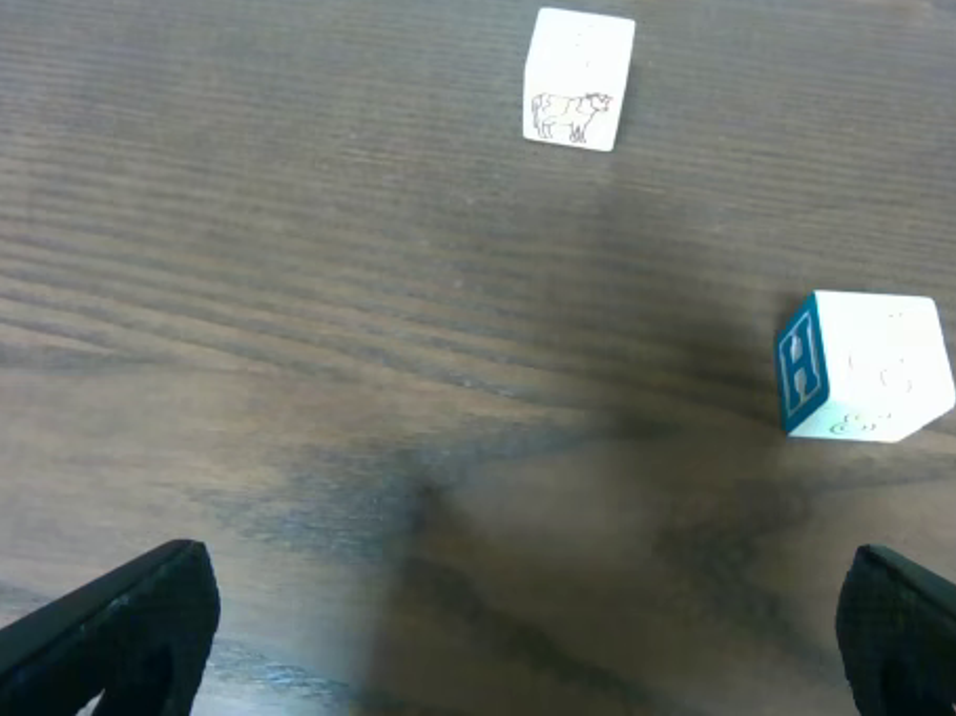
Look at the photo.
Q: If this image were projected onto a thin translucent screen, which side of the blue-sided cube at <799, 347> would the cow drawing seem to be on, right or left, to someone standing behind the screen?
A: right
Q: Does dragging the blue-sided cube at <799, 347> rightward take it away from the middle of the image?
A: yes
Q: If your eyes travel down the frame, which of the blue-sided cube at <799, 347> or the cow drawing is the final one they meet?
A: the blue-sided cube
